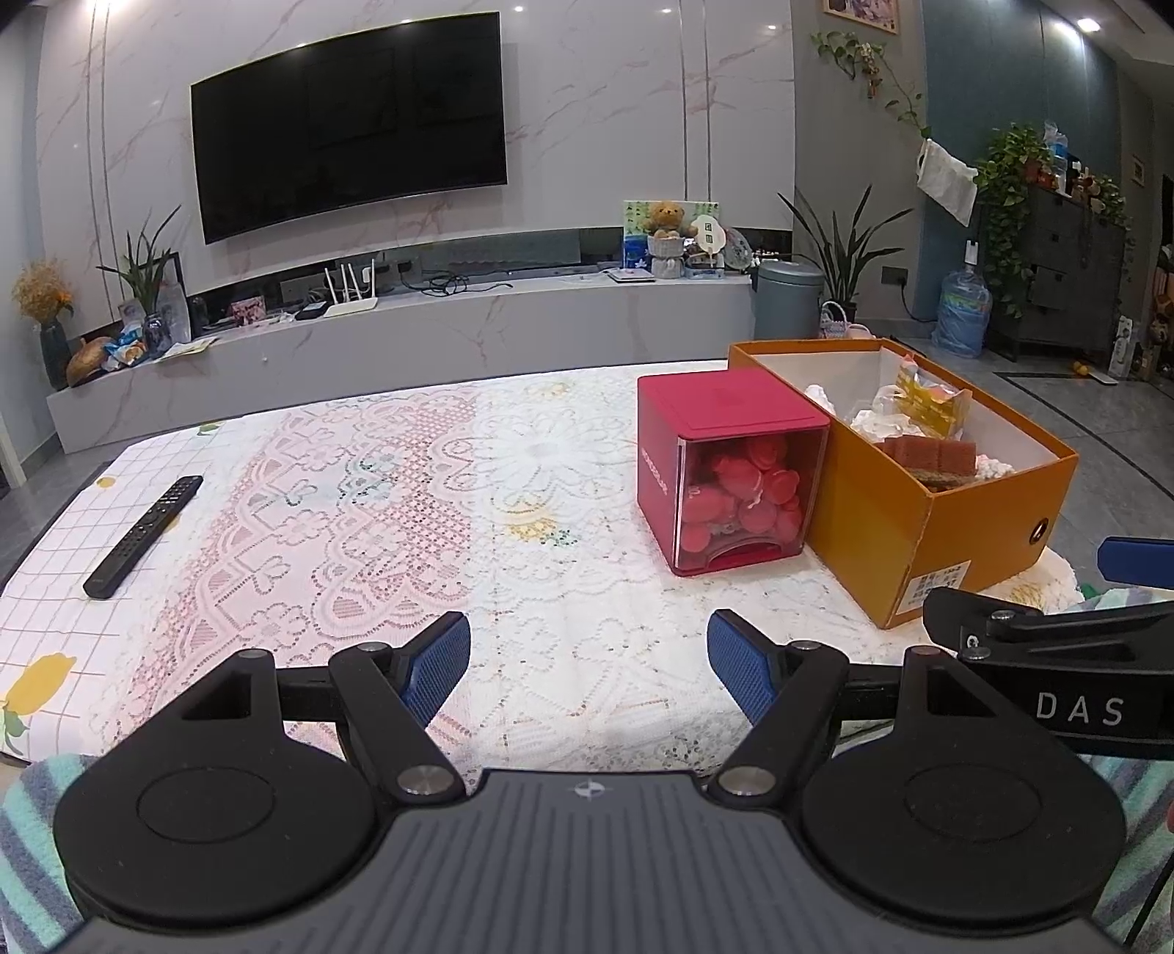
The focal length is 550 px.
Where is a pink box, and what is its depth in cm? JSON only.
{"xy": [731, 445], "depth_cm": 36.4}
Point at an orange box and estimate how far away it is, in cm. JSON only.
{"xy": [890, 538], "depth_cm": 31.8}
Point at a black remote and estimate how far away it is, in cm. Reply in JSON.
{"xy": [132, 548], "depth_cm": 41.6}
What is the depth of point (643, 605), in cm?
37.8
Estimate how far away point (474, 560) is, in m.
0.424
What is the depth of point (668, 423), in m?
0.364
